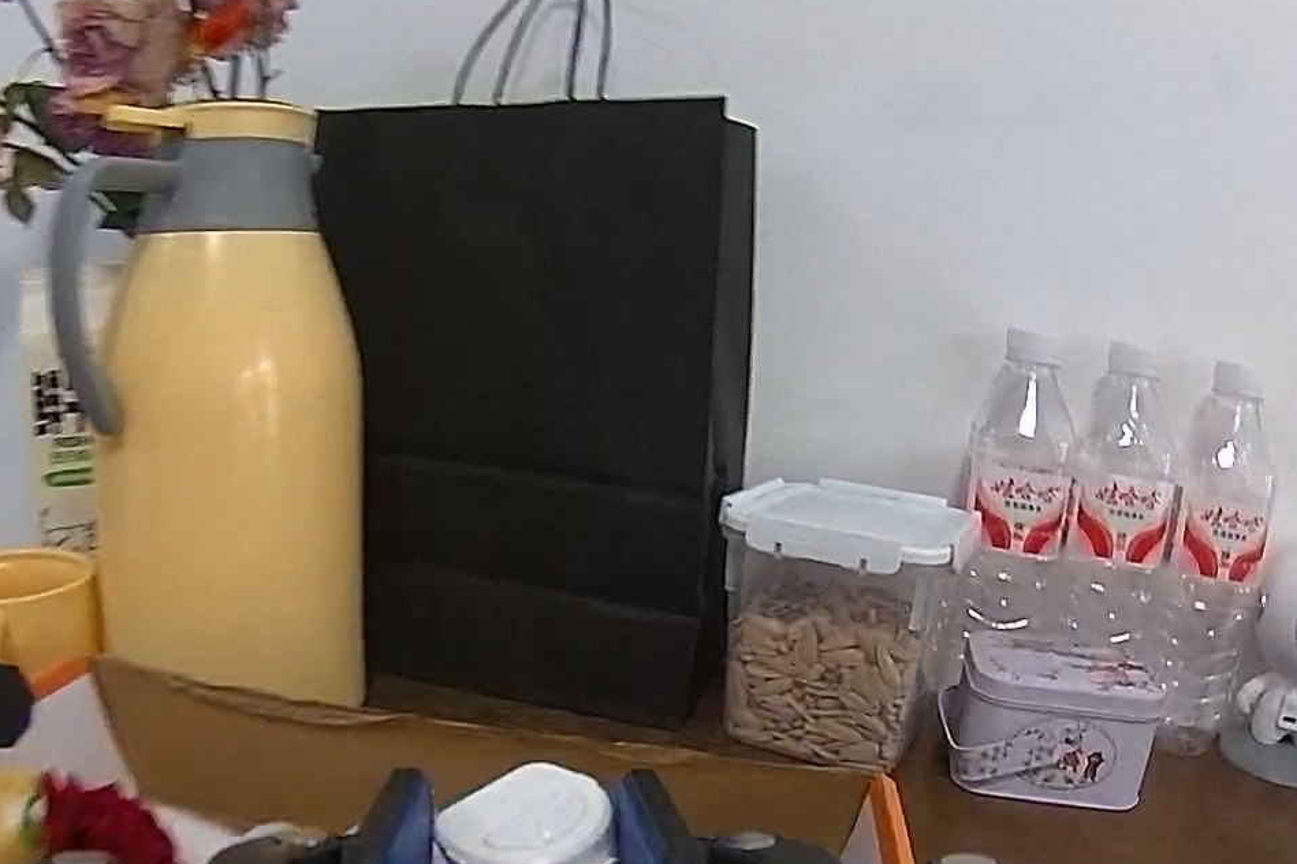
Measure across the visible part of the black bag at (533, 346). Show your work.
True span ≈ 32.2 cm
Opposite edges: (529, 700), (536, 104)
Span in pixels = √((536 - 529)² + (700 - 104)²) = 596 px
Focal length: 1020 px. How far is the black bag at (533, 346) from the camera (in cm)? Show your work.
Depth = focal length × true span / span in pixels = 1020 × 32.2 / 596 = 55.1 cm
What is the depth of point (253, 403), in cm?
44.5
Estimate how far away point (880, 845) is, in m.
0.30
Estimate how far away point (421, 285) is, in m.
0.55
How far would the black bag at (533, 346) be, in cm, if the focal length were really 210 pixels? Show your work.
Depth = focal length × true span / span in pixels = 210 × 32.2 / 596 = 11.3 cm
